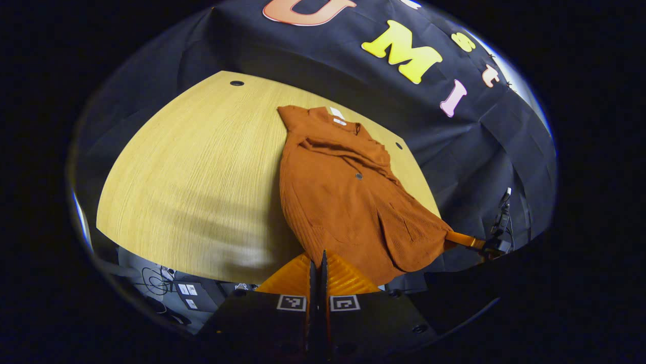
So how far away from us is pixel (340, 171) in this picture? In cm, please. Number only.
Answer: 37.3
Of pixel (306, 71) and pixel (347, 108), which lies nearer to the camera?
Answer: pixel (306, 71)
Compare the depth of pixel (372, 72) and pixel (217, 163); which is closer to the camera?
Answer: pixel (217, 163)
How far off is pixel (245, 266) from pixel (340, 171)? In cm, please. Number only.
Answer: 29.1
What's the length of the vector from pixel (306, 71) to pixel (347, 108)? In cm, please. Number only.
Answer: 28.1
